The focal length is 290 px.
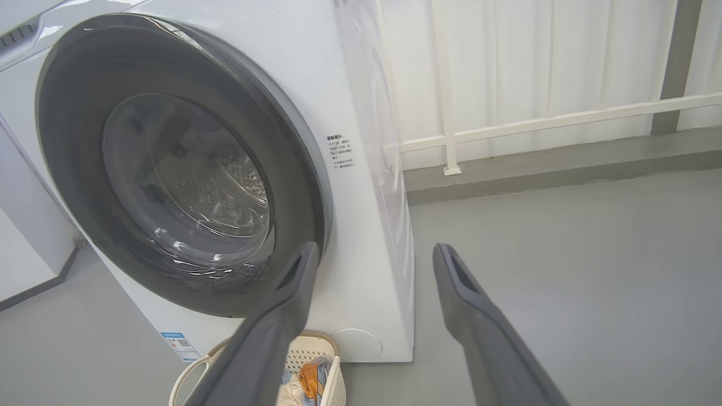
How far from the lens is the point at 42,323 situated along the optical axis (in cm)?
100.6

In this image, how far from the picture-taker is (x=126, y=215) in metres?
0.501

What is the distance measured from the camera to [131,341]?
2.733 ft

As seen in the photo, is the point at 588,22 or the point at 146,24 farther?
the point at 588,22

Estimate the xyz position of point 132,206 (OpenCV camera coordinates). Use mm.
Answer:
(-402, 7, 503)

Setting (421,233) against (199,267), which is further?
(421,233)

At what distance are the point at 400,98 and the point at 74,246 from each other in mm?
1661

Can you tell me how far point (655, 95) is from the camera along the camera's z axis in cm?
95.4

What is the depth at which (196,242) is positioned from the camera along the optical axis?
536 millimetres

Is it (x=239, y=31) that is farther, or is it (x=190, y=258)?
(x=190, y=258)

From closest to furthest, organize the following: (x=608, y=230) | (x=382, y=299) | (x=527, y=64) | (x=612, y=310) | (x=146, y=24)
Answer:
1. (x=146, y=24)
2. (x=382, y=299)
3. (x=612, y=310)
4. (x=608, y=230)
5. (x=527, y=64)

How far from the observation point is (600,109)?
39.84 inches

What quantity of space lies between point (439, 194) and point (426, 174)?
136mm

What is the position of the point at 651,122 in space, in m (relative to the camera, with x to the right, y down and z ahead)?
(1.114, -0.311, 1.050)

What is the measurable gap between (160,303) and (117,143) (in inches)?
13.46

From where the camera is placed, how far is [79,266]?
50.10 inches

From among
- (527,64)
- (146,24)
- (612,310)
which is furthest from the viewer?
(527,64)

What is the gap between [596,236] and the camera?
2.614 ft

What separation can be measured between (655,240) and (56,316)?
6.368 ft

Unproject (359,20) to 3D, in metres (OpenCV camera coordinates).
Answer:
(-0.003, -0.254, 0.401)

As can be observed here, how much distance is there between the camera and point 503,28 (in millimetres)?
971

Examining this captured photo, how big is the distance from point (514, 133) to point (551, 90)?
18.7 centimetres

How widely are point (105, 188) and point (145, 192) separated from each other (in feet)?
0.185
